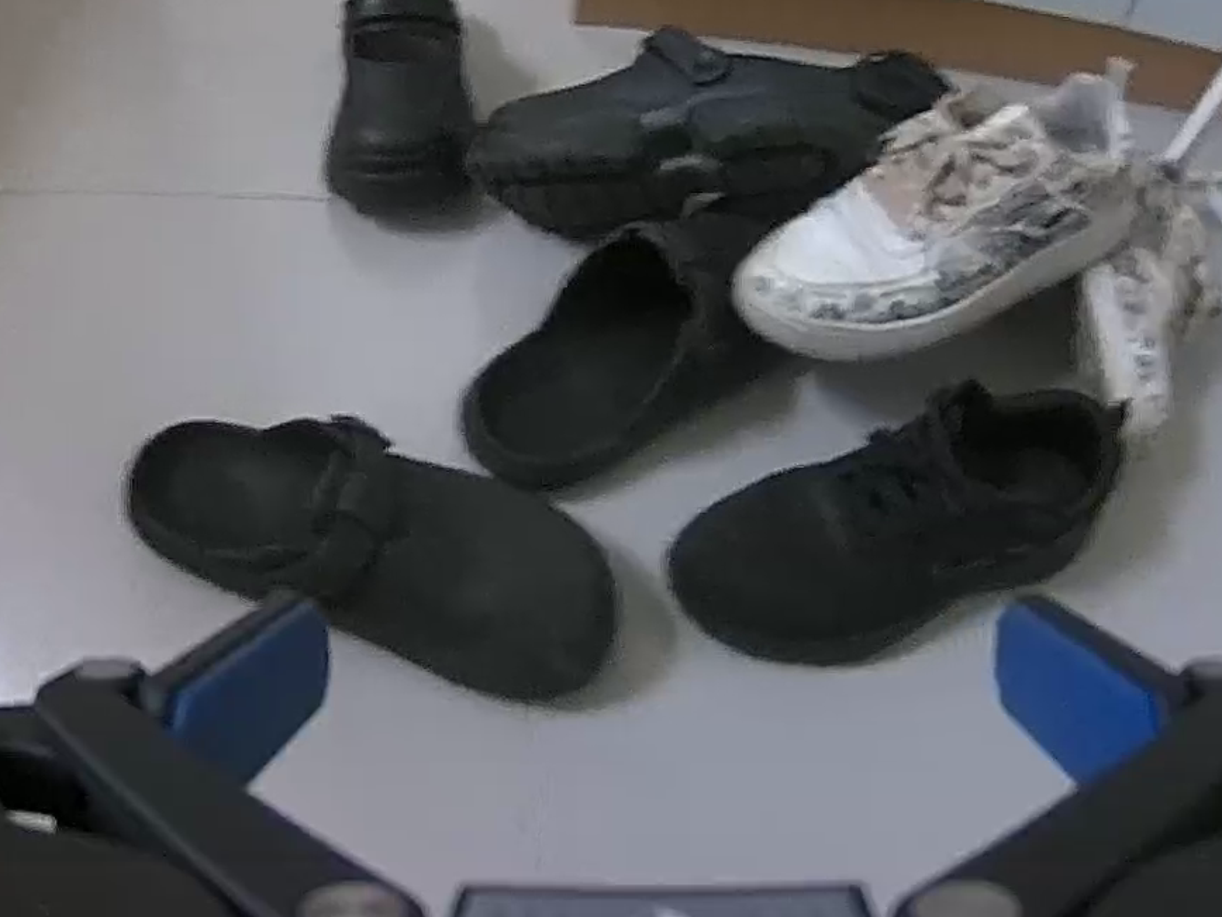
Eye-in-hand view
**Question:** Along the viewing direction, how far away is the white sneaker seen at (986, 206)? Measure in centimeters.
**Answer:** 60.1 cm

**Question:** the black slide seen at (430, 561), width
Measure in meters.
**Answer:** 0.100 m

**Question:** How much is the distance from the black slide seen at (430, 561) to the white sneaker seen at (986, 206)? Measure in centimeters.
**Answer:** 37.7 cm

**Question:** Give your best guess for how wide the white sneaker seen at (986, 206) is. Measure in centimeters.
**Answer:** 13.1 cm

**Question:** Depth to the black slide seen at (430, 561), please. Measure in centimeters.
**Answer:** 52.1 cm

